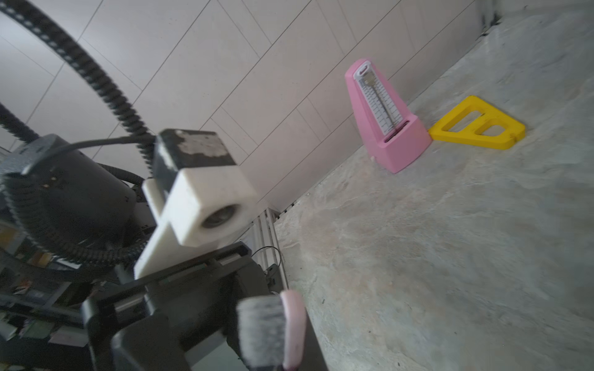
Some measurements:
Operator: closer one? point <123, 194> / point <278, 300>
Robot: Point <278, 300>.
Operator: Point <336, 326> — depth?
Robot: 35.4 cm.
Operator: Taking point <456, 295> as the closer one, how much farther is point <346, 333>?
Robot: 6.5 cm.
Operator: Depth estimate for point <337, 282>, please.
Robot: 39.8 cm.
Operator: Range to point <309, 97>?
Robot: 54.9 cm.
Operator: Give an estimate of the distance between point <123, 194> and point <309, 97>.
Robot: 48.7 cm.
